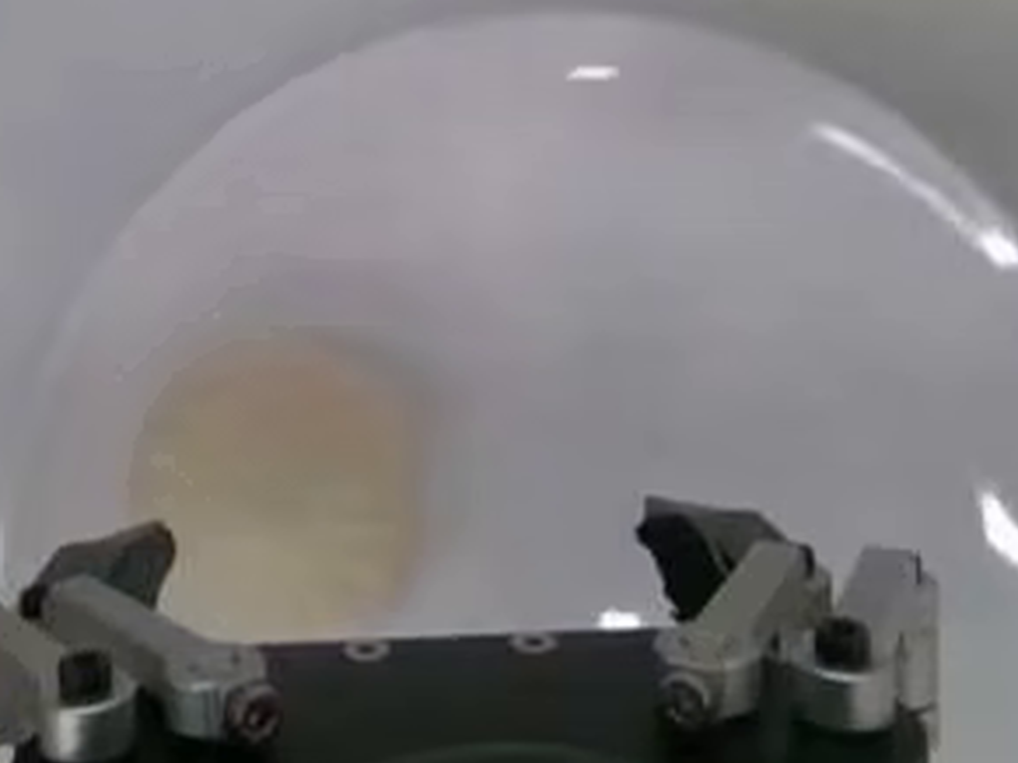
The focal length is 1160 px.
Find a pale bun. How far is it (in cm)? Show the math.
Location: (278, 463)
Endpoints: (131, 488), (421, 488)
Size in pixels = 421 - 131 = 290 px
Real size ≈ 8.3 cm
Depth = focal length · real size / size in pixels = 1160 · 8.3 / 290 = 33.2 cm
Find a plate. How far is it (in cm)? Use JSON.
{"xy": [865, 306], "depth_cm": 33.1}
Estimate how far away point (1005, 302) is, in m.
0.326
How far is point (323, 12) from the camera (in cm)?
35.3
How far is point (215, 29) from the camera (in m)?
0.352
